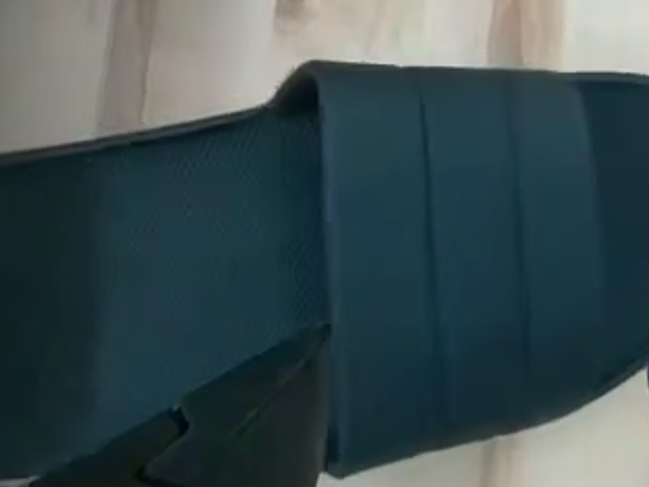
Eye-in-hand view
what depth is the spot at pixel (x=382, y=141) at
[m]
0.143 m
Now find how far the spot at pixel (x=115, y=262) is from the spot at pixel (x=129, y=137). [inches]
1.2 in
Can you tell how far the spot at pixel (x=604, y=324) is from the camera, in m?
0.159 m
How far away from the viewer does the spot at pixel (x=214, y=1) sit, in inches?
8.0 in
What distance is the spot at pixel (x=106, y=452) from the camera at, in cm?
6.9 cm
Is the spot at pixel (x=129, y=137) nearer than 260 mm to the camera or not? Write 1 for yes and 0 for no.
1
